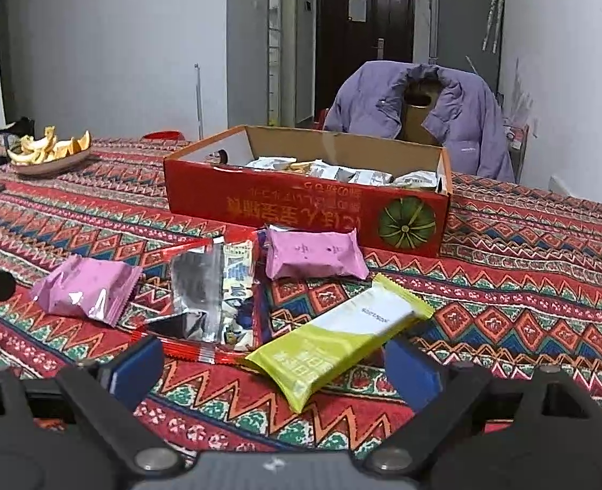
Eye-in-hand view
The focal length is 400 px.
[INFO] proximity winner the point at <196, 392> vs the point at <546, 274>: The point at <196, 392>.
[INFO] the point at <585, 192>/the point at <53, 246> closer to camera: The point at <53, 246>.
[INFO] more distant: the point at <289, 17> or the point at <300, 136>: The point at <289, 17>.
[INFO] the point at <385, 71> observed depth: 1207mm.
